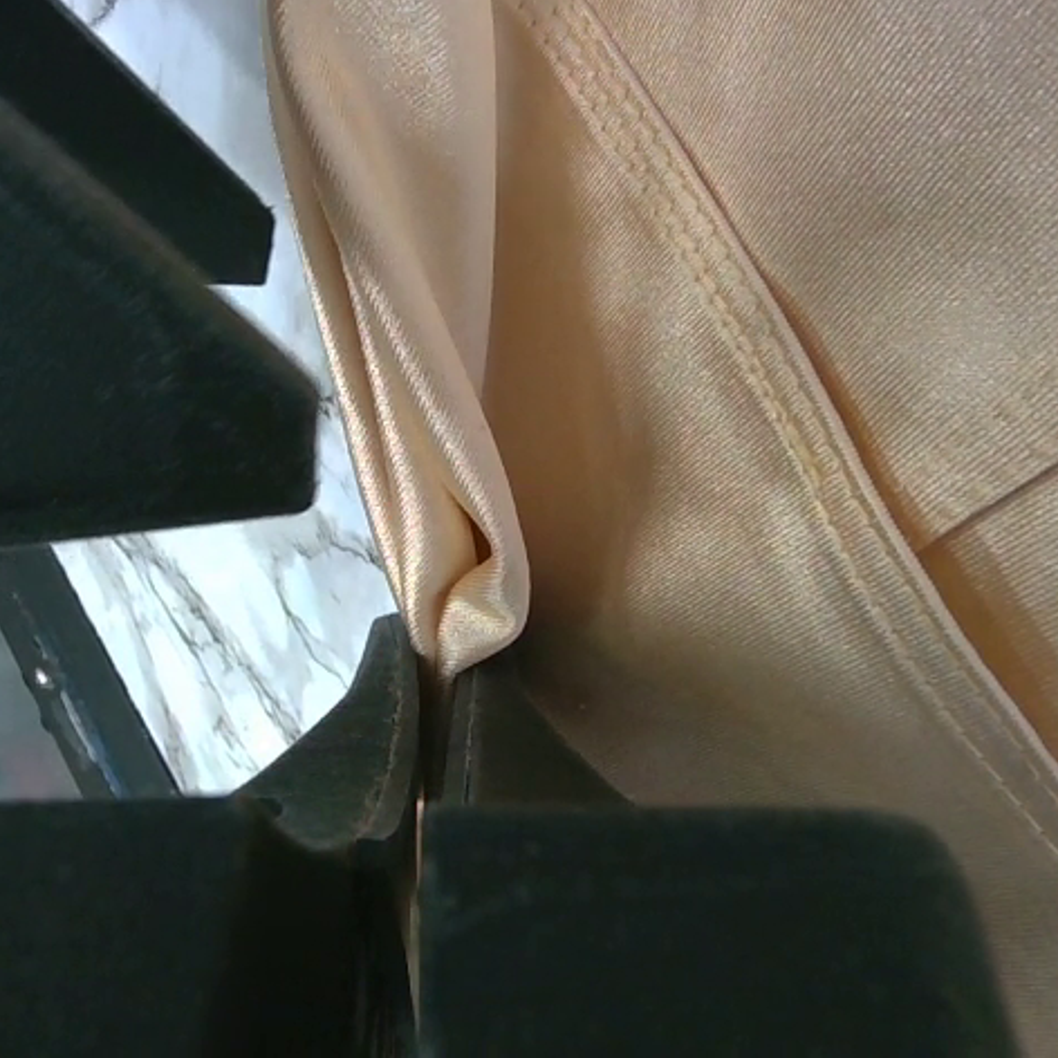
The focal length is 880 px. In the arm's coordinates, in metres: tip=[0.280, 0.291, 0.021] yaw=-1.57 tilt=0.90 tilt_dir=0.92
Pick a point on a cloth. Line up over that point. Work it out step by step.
Cloth: at (758, 317)
Where the gripper would land: (488, 623)
Offset right in the image ≈ 0.046 m
Offset up in the image ≈ 0.058 m
Image right, in the arm's axes = (cos(yaw), sin(yaw)) = (cos(-1.57), sin(-1.57)) = (0.001, -1.000)
Image up, in the arm's axes = (-sin(yaw), cos(yaw)) = (1.000, 0.001)
Move = offset right × image right + offset up × image up = 0.046 × (0.001, -1.000) + 0.058 × (1.000, 0.001) = (0.058, -0.046) m
Goal = tip + move = (0.280, 0.291) + (0.058, -0.046) = (0.338, 0.245) m
Distance to move = √(0.058² + (-0.046)²) = 0.074 m
Lined up before the move (within 0.02 m)? 0.074 ≥ 0.02, so no
